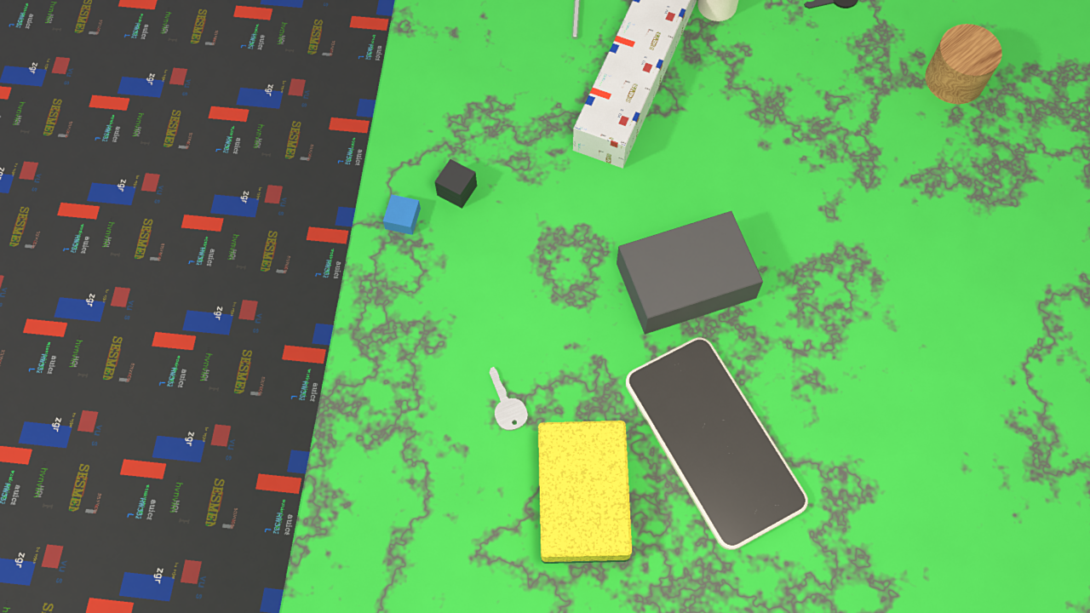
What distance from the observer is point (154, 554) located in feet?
5.213

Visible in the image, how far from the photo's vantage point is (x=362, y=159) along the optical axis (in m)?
1.810

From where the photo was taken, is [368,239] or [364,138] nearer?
[368,239]

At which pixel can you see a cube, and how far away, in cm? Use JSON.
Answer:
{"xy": [456, 183], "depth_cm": 97.5}

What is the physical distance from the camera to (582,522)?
86.6cm

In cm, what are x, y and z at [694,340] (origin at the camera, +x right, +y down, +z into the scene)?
(11.5, 2.6, 94.0)

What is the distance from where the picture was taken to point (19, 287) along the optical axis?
173.4 centimetres

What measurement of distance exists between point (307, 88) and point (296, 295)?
341 millimetres

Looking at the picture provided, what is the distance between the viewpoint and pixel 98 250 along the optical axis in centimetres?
175.5

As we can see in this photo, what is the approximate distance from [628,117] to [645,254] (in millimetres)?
122

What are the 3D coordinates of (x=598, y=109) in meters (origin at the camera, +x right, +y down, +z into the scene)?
(0.043, -0.159, 0.985)

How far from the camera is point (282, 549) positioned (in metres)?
1.591

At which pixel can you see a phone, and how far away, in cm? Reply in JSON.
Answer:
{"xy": [716, 443], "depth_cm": 90.8}

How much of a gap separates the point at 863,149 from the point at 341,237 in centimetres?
93.5

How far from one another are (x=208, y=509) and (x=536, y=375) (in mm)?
832

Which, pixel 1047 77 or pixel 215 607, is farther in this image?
pixel 215 607

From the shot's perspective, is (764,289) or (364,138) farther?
(364,138)

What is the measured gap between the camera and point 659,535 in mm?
891

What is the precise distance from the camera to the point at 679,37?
1045 mm
